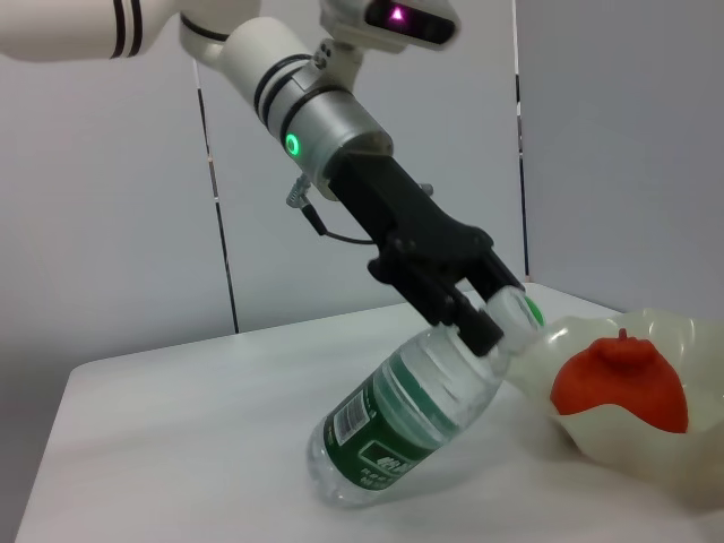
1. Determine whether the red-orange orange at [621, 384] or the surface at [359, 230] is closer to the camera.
the red-orange orange at [621, 384]
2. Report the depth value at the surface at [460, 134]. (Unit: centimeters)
88.9 cm
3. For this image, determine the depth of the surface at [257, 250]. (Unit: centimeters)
86.1 cm
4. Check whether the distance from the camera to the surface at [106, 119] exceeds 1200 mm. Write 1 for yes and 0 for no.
0
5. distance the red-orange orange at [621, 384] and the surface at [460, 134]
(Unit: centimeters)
49.9 cm
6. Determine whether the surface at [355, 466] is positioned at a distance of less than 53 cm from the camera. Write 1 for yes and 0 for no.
1
